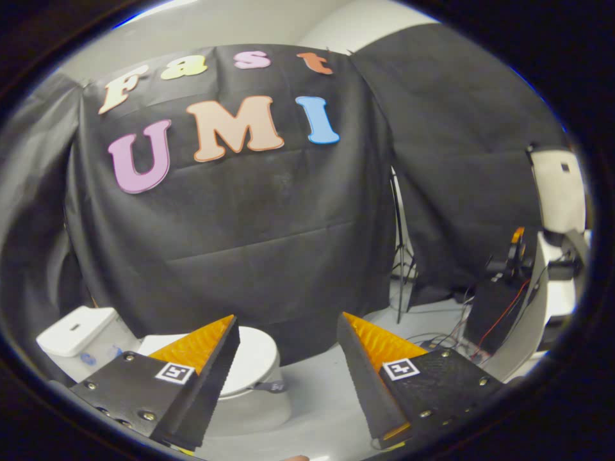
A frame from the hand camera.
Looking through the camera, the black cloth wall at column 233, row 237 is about 80.8 cm away.
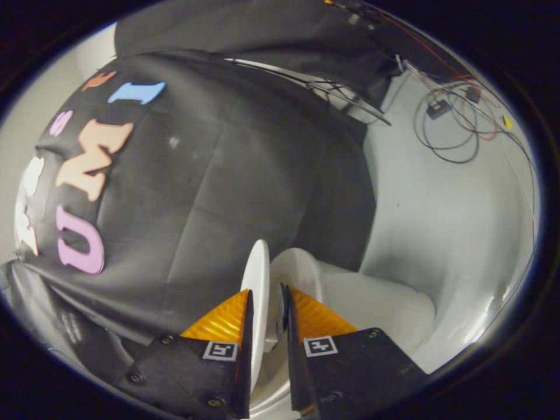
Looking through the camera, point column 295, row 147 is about 77.7 cm away.
